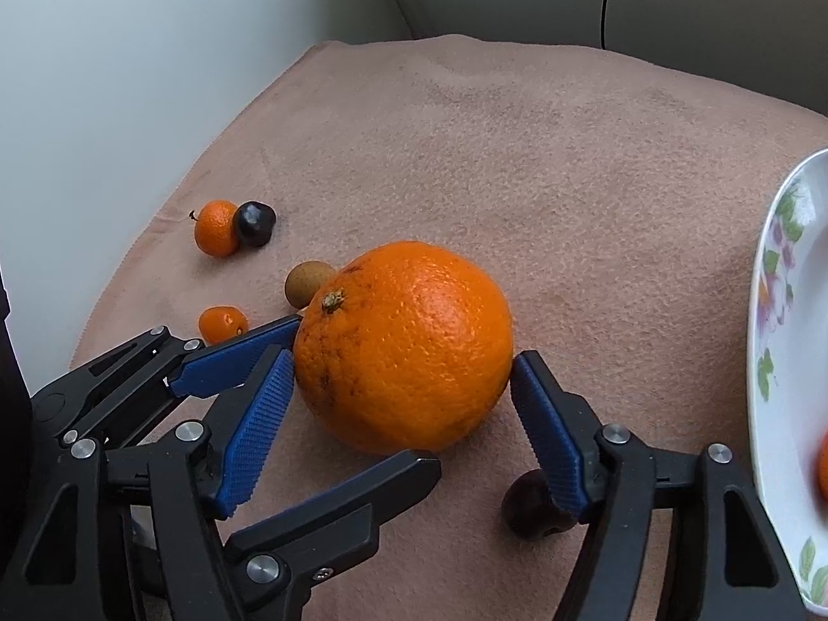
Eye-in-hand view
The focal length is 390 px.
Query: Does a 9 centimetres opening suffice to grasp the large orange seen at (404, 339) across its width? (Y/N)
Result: Y.
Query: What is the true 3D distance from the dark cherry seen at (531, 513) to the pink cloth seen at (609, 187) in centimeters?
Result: 13.1
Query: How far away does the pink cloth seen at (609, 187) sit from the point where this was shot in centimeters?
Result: 15.0
